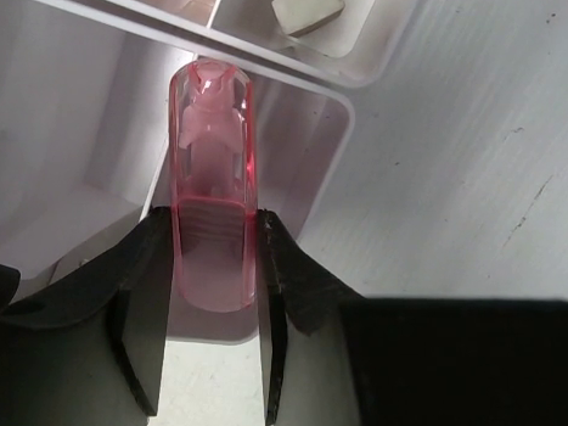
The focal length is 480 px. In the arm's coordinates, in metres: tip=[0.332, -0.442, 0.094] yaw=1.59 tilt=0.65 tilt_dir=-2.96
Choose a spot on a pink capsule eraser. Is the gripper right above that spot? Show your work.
Pink capsule eraser: at (212, 174)
Spot straight below the gripper: (215, 220)
Offset right in the image: about 0.002 m
Offset up in the image: about 0.020 m
Image right, in the arm's axes = (cos(yaw), sin(yaw)) = (cos(1.59), sin(1.59)) = (-0.019, 1.000)
Image up, in the arm's axes = (-sin(yaw), cos(yaw)) = (-1.000, -0.019)
Move = offset right * image right + offset up * image up = 0.002 * (-0.019, 1.000) + 0.020 * (-1.000, -0.019) = (-0.020, 0.002) m
Target = tip + move = (0.332, -0.442) + (-0.020, 0.002) = (0.312, -0.440) m
Length of the move = sqrt((-0.020)^2 + 0.002^2) = 0.02010 m
Lined up (within 0.02 m)? 0.02010 >= 0.02, so no
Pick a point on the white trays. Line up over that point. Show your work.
White trays: at (341, 144)
Spot straight below the gripper: (215, 220)
Offset right in the image: about 0.037 m
Offset up in the image: about 0.024 m
Image right, in the arm's axes = (cos(yaw), sin(yaw)) = (cos(1.59), sin(1.59)) = (-0.019, 1.000)
Image up, in the arm's axes = (-sin(yaw), cos(yaw)) = (-1.000, -0.019)
Move = offset right * image right + offset up * image up = 0.037 * (-0.019, 1.000) + 0.024 * (-1.000, -0.019) = (-0.025, 0.037) m
Target = tip + move = (0.332, -0.442) + (-0.025, 0.037) = (0.307, -0.405) m
Length of the move = sqrt((-0.025)^2 + 0.037^2) = 0.045 m
Already lined up (within 0.02 m)? 0.045 >= 0.02, so no
